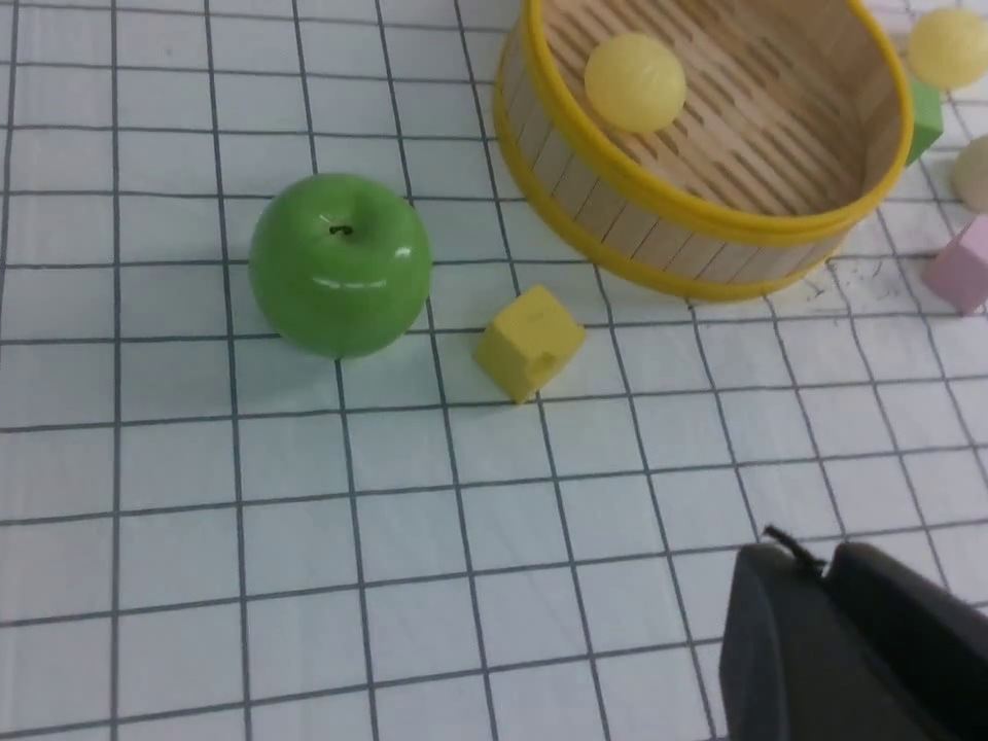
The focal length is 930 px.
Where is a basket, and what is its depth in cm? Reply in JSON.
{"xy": [681, 220], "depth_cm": 44.3}
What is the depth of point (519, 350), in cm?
42.6
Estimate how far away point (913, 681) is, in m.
0.09
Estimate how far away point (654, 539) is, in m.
0.44
